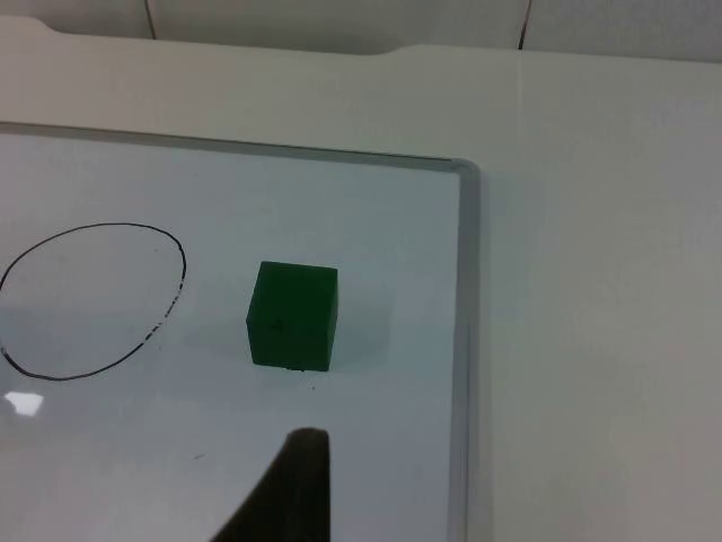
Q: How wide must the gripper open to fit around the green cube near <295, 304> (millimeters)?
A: 53 mm
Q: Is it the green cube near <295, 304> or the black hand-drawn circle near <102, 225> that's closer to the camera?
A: the green cube
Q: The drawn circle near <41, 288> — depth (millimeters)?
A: 488 mm
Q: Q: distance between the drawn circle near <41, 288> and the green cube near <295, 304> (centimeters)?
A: 20 cm
